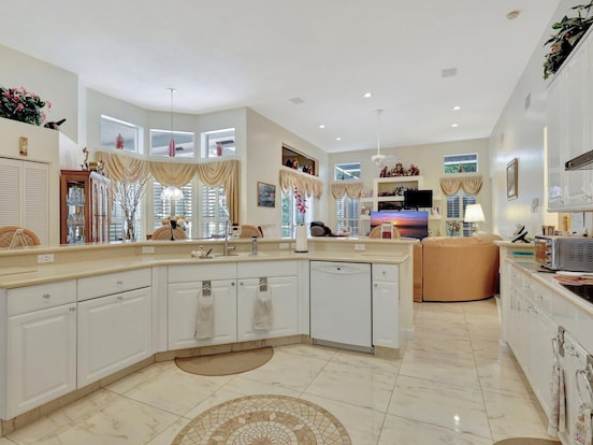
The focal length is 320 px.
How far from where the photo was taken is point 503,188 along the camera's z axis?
6440mm

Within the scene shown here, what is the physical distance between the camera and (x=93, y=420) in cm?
205

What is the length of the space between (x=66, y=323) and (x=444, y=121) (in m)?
7.71

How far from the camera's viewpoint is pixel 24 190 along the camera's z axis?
4019 millimetres

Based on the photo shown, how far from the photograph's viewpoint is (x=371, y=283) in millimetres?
3033

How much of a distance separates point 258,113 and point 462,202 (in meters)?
6.18

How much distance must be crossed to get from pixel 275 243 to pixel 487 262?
3618mm

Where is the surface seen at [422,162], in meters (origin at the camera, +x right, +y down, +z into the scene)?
(3.67, -1.73, 9.48)

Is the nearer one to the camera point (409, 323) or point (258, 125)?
point (409, 323)

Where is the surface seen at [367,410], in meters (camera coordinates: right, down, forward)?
(0.48, 1.27, 2.18)

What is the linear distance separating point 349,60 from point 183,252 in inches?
134

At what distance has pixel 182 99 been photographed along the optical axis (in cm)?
597

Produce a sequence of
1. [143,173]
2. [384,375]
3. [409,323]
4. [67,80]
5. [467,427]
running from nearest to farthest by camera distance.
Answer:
[467,427] → [384,375] → [409,323] → [67,80] → [143,173]

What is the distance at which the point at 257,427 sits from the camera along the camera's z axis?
6.48 ft

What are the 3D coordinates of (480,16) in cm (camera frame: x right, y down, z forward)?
(200, -224, 357)

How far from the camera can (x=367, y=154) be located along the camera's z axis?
33.8 feet

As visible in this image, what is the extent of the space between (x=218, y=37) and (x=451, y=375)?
436 cm

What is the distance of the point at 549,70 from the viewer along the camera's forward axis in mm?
2598

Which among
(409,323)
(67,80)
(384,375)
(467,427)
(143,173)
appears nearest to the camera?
(467,427)

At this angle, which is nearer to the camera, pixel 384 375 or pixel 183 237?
pixel 384 375

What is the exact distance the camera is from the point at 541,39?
12.9ft

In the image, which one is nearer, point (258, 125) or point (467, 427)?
point (467, 427)

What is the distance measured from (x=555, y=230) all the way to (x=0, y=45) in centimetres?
689
